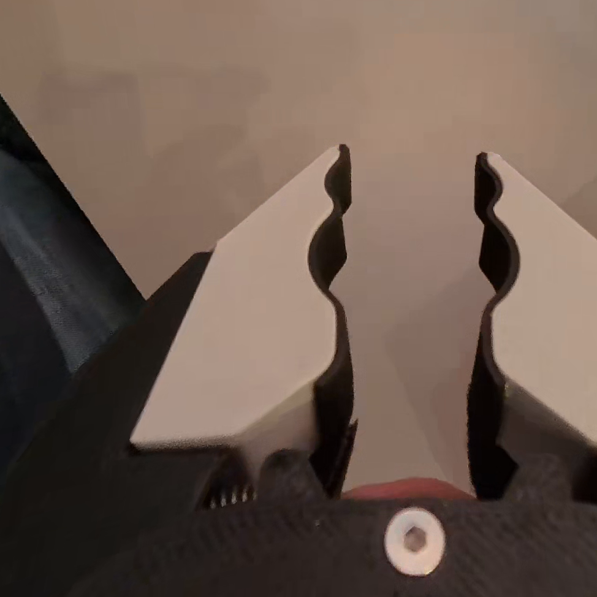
[INFO] estimated depth of the spot at pixel column 233, row 171: 29 cm
[INFO] the spot at pixel column 440, row 182 distance to camera: 28 cm
[INFO] the spot at pixel column 30, row 144/the spot at pixel column 589, row 56 closer to camera: the spot at pixel column 589, row 56
[INFO] the spot at pixel column 92, row 491 z distance from camera: 7 cm
